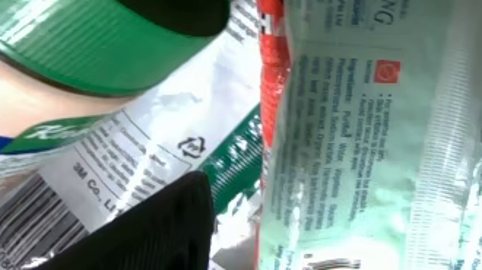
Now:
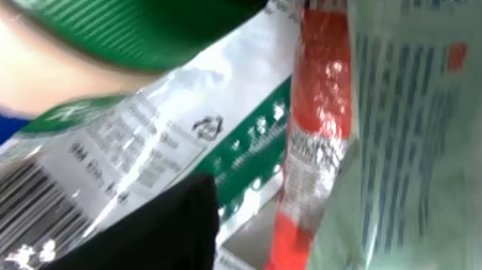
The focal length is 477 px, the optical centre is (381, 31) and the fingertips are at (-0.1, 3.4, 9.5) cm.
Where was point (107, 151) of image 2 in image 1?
[104, 169]
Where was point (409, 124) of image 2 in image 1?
[336, 126]
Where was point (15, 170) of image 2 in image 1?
[28, 187]
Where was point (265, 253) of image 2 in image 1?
[251, 266]
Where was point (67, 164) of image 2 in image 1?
[71, 181]
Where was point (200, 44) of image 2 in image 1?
[163, 70]
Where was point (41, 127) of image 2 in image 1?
[27, 145]
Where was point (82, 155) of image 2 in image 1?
[83, 173]
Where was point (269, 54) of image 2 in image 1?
[241, 77]
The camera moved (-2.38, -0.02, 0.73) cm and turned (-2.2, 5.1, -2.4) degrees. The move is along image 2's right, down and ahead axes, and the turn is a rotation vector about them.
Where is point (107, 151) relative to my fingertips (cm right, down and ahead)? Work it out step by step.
In image 1: (104, 169)
Lens distortion: small
Corrected for the turn = (104, 169) rotated by (2.2, -5.1, 2.4) degrees = (42, 144)
Parallax in x = 42 − 107 = -65 px
Pixels from centre = 42 − 381 = -339 px
Depth = (focal length × move right − pixels from centre × move ahead) ÷ parallax = (477 × (-2.38) − (-339) × 0.73) ÷ (-65) = (-1135.26 − (-247.47)) ÷ (-65) = -887.79 ÷ (-65) = 13.7 cm
Right of the camera = (x − centre x) × depth ÷ focal length = (107 − 381) × 13.7 ÷ 477 = -7.9 cm
Down from the camera = (y − centre y) × depth ÷ focal length = (151 − 31) × 13.7 ÷ 477 = 3.4 cm
Offset = (right, down, depth) − fingertips = (-7.9, 3.4, 13.7) − (-0.1, 3.4, 9.5) = (-7.8, 0.0, 4.2) cm
Between the fingers? no
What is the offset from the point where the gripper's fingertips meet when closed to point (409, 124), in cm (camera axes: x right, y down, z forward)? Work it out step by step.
In image 1: (336, 126)
Lens distortion: small
Corrected for the turn = (336, 126) rotated by (2.2, -5.1, 2.4) degrees = (290, 105)
Parallax in x = 290 − 409 = -119 px
Pixels from centre = 290 − 381 = -91 px
Depth = (focal length × move right − pixels from centre × move ahead) ÷ parallax = (477 × (-2.38) − (-91) × 0.73) ÷ (-119) = (-1135.26 − (-66.43)) ÷ (-119) = -1068.83 ÷ (-119) = 9.0 cm
Right of the camera = (x − centre x) × depth ÷ focal length = (409 − 381) × 9.0 ÷ 477 = 0.5 cm
Down from the camera = (y − centre y) × depth ÷ focal length = (124 − 31) × 9.0 ÷ 477 = 1.8 cm
Offset = (right, down, depth) − fingertips = (0.5, 1.8, 9.0) − (-0.1, 3.4, 9.5) = (0.6, -1.6, -0.5) cm
Between the fingers? maybe
